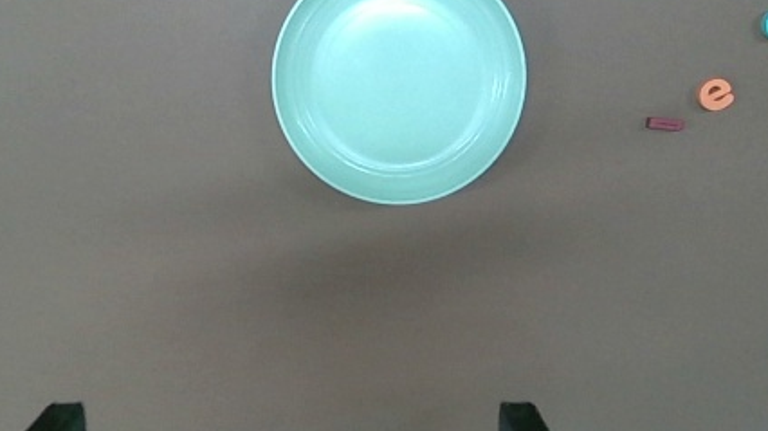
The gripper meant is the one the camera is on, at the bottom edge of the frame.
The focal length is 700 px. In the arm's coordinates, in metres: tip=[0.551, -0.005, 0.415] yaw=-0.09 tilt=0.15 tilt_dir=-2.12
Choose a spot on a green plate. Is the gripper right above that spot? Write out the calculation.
Green plate: at (399, 56)
Going straight down, the gripper lands at: (360, 117)
Error right in the picture ≈ 0.032 m
Error up in the picture ≈ 0.048 m
Picture right, in the arm's axes = (cos(yaw), sin(yaw)) = (cos(-0.09), sin(-0.09)) = (0.996, -0.090)
Picture up, in the arm's axes = (-sin(yaw), cos(yaw)) = (0.090, 0.996)
Move = error right × picture right + error up × picture up = 0.032 × (0.996, -0.090) + 0.048 × (0.090, 0.996) = (0.036, 0.045) m
Goal = tip + move = (0.551, -0.005) + (0.036, 0.045) = (0.587, 0.040) m
Distance to move = √(0.036² + 0.045²) = 0.058 m
Lined up (within 0.02 m)? 0.058 ≥ 0.02, so no
